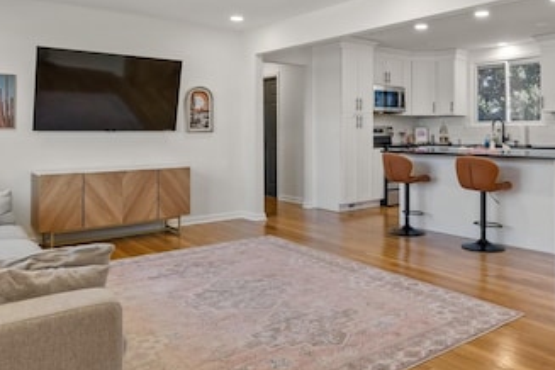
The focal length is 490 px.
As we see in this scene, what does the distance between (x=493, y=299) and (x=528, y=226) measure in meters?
1.61

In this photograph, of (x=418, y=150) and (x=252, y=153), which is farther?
(x=252, y=153)

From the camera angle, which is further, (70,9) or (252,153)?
(252,153)

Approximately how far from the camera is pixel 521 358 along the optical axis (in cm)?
257

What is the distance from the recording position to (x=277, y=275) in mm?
4120

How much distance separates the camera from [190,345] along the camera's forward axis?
2915 mm

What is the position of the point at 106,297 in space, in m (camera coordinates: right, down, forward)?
(-0.60, 0.39, 1.88)

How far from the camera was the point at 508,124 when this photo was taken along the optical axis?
739 cm

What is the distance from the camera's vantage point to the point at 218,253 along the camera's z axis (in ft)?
16.1

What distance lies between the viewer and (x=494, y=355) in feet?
8.62

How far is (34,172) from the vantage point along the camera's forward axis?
17.5 ft

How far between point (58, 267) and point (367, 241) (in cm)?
362

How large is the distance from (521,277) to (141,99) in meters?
4.47

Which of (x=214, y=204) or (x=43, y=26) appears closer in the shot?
(x=43, y=26)

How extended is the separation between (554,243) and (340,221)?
103 inches

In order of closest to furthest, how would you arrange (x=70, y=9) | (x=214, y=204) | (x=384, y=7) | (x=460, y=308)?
(x=460, y=308)
(x=384, y=7)
(x=70, y=9)
(x=214, y=204)

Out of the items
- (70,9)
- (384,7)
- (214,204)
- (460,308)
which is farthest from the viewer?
(214,204)

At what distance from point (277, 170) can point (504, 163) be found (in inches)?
174

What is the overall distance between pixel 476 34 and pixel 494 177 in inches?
118

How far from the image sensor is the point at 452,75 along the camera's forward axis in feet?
25.5

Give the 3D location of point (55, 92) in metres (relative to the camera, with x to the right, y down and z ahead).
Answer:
(-2.33, -1.01, 5.38)

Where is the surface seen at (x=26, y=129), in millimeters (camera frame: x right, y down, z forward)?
(-2600, -611, 5395)

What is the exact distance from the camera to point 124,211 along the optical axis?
18.1ft
